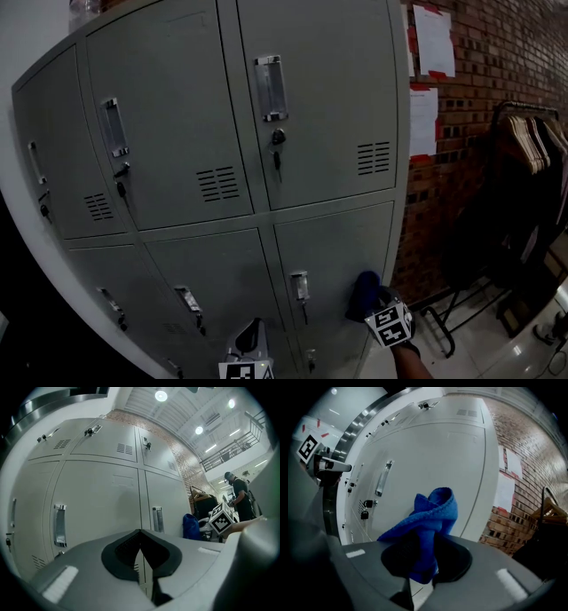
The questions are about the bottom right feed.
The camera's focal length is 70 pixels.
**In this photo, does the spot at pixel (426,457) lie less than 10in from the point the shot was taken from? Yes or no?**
Yes

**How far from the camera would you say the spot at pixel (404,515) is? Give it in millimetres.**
129mm

